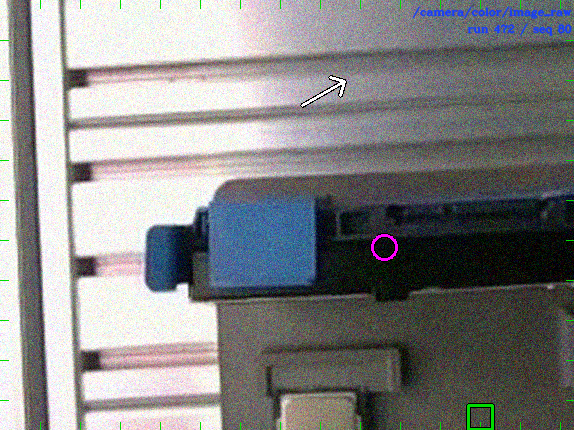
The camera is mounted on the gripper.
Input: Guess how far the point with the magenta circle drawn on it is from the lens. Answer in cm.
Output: ~22.0 cm
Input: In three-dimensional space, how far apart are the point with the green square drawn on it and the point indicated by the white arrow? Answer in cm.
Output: ~15.2 cm
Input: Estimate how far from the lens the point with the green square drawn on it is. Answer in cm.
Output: ~36.2 cm
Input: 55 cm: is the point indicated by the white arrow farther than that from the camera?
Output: no
